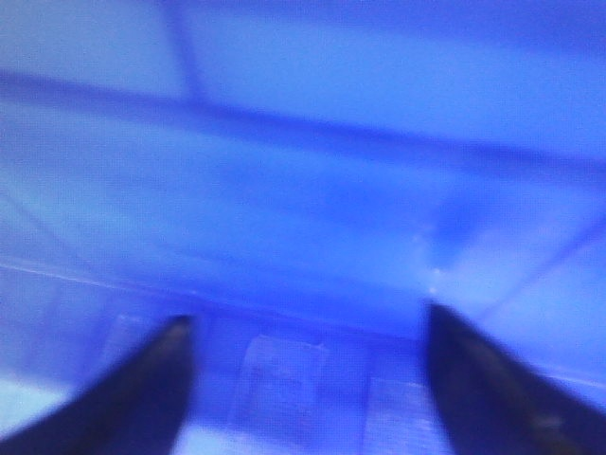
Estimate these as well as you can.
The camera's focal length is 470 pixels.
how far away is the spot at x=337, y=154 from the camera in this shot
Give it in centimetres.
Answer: roughly 8.3cm
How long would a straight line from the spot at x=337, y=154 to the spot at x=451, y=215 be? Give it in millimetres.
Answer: roughly 28mm
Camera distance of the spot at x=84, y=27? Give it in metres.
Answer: roughly 0.069m
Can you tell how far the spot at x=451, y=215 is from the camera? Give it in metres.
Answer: roughly 0.094m
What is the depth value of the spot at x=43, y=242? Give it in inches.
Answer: roughly 6.3in
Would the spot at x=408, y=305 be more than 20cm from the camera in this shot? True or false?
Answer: false
